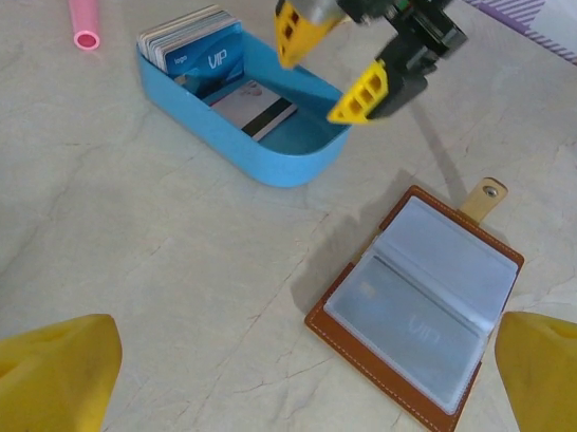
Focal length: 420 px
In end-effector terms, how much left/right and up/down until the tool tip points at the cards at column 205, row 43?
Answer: 82 mm left, 23 mm up
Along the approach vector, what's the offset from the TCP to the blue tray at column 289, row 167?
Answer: Around 205 mm
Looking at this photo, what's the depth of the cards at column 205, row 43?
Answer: Around 346 mm
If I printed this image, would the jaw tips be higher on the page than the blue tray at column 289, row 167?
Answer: No
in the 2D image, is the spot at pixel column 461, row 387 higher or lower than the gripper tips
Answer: Lower
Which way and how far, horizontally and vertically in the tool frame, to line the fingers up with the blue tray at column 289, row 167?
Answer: 11 mm left, 51 mm down
